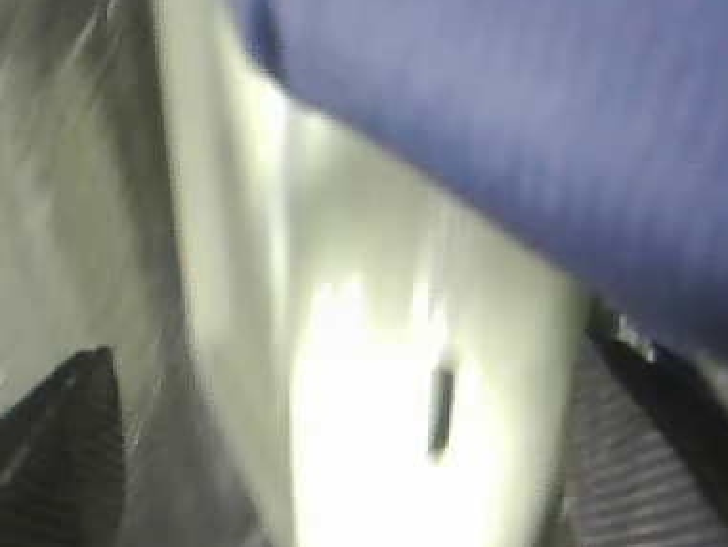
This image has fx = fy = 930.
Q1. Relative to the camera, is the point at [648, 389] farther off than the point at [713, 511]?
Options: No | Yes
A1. Yes

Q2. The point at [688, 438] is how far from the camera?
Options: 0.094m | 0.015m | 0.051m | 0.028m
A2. 0.094m

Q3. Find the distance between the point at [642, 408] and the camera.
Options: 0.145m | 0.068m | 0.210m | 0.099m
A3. 0.099m

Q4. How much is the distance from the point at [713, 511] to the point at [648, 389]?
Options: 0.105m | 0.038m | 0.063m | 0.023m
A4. 0.023m

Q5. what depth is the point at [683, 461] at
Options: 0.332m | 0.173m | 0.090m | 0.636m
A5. 0.090m

